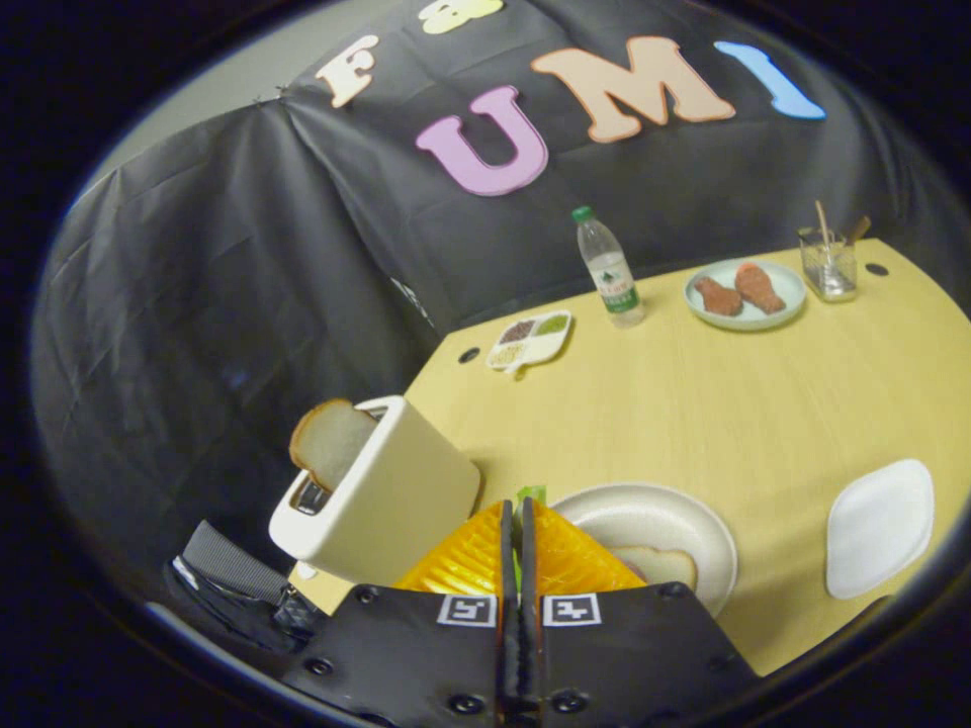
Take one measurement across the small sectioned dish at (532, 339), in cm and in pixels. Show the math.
True size ≈ 17.6 cm
Opposite edges: (488, 355), (572, 328)
Apparent size = √((572 − 488)² + (355 − 328)²) = 88 px
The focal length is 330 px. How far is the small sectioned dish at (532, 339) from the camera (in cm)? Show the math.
Depth = focal length × true size / apparent size = 330 × 17.6 / 88 = 66.0 cm
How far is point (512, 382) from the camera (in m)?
0.58
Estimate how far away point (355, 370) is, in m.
0.92
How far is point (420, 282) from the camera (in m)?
0.95
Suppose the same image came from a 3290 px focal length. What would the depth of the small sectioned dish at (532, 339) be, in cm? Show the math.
Depth = focal length × true size / apparent size = 3290 × 17.6 / 88 = 658.0 cm
